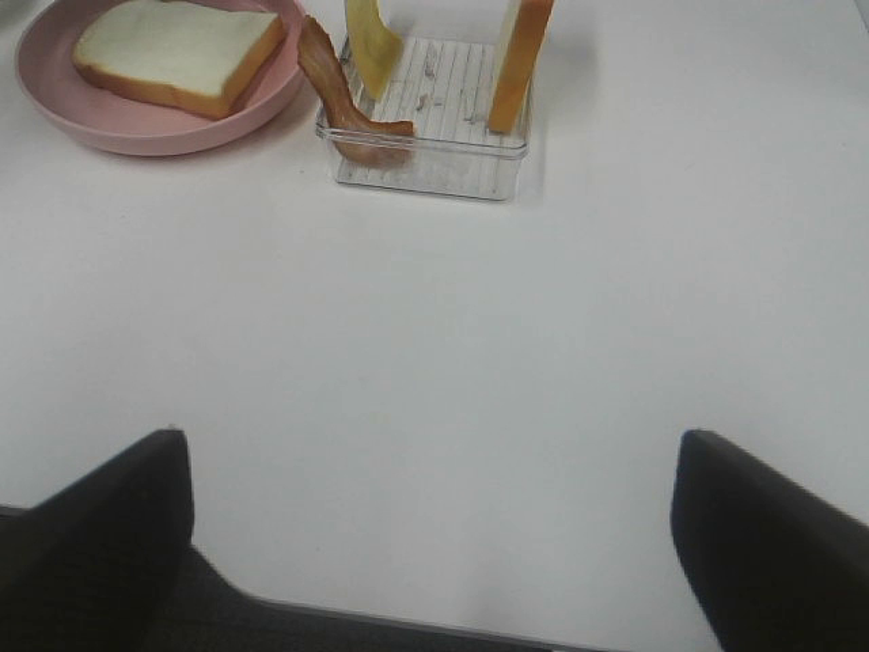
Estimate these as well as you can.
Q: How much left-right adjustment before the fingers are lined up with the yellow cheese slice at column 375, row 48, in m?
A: Measured sideways from the fingers, the position of the yellow cheese slice at column 375, row 48 is 0.034 meters to the left.
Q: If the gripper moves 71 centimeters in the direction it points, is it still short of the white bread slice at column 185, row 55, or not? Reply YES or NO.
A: NO
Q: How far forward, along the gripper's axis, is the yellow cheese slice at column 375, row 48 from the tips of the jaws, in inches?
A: The remaining forward travel before the fingers are even with the yellow cheese slice at column 375, row 48 is 16.8 inches.
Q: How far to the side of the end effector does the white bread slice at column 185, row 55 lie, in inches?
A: Lining my fingers up with the white bread slice at column 185, row 55 takes a sideways move of 6.5 inches to the left.
